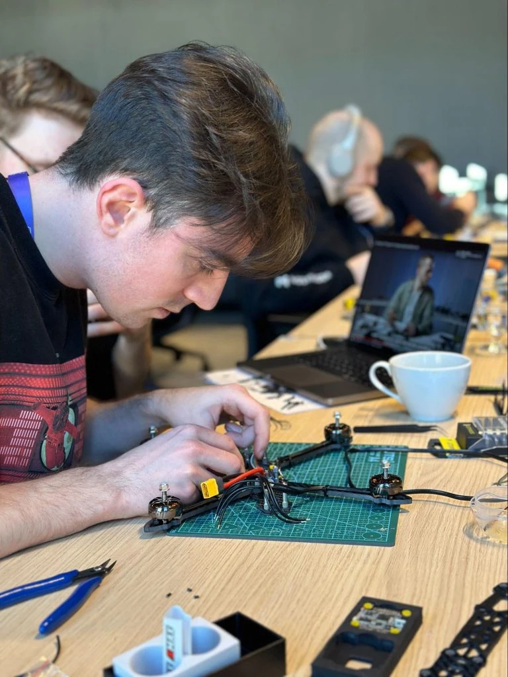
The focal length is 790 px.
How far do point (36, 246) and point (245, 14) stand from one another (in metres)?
5.90

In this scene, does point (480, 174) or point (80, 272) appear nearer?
point (80, 272)

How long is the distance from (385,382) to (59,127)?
876 mm

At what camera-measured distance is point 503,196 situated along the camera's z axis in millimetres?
4996

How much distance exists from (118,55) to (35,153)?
542 cm

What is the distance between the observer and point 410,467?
1.16 meters

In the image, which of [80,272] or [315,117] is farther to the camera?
[315,117]

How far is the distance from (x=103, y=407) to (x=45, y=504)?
48cm

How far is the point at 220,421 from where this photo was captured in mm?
1304

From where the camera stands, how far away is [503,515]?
3.03ft

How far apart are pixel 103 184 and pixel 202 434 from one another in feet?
1.17

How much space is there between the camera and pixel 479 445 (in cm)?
121

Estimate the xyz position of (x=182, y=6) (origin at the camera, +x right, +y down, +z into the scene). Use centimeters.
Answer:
(-59, -275, 656)

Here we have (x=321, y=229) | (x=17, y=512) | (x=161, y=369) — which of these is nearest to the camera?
(x=17, y=512)

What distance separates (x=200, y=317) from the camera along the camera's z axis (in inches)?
233

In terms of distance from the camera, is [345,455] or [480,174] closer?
[345,455]

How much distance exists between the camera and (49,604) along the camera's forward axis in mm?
820

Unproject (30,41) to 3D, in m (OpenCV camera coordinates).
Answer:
(-1.91, -2.54, 6.78)

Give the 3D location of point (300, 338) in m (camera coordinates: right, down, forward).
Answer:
(0.13, 0.00, 2.16)

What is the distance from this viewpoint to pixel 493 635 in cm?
73

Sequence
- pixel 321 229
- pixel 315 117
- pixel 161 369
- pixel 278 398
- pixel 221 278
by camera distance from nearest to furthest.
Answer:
pixel 221 278 < pixel 278 398 < pixel 321 229 < pixel 161 369 < pixel 315 117

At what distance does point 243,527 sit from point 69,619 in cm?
25

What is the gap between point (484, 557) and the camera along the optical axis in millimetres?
876
